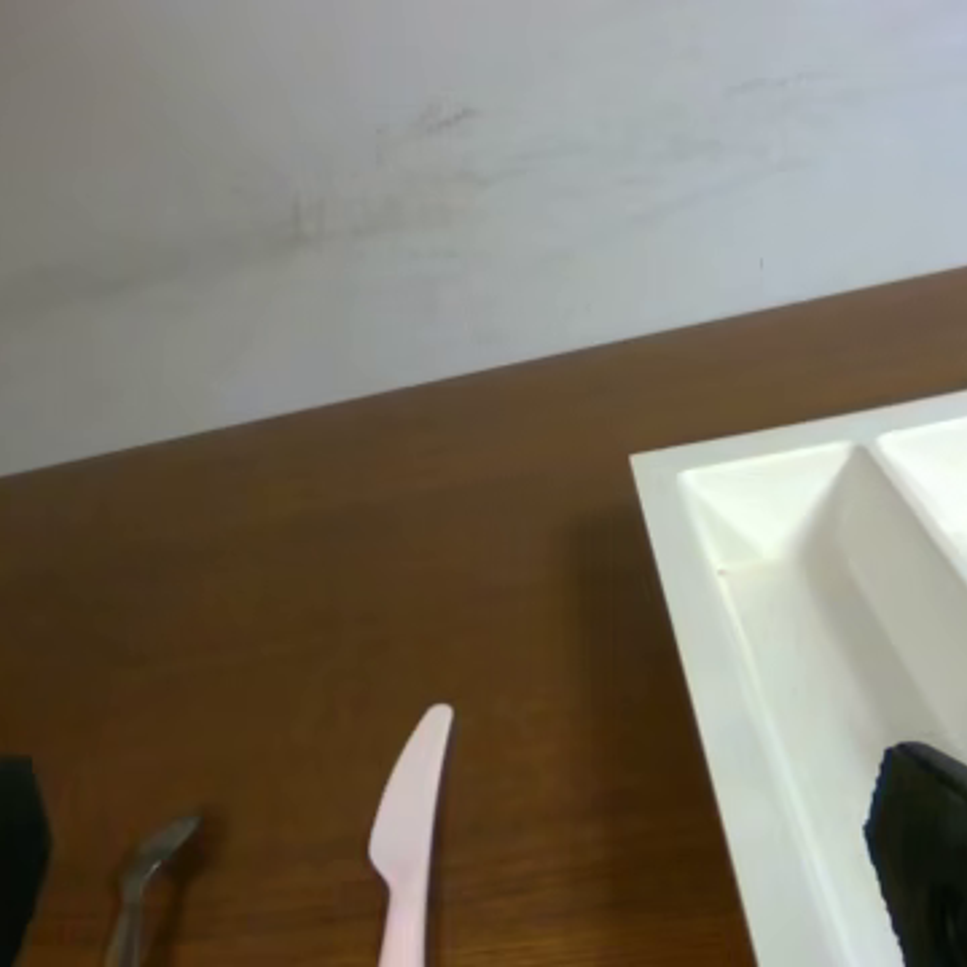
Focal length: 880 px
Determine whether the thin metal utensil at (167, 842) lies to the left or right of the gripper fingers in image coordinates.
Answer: left
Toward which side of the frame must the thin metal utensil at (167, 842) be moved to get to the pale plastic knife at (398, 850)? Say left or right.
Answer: right
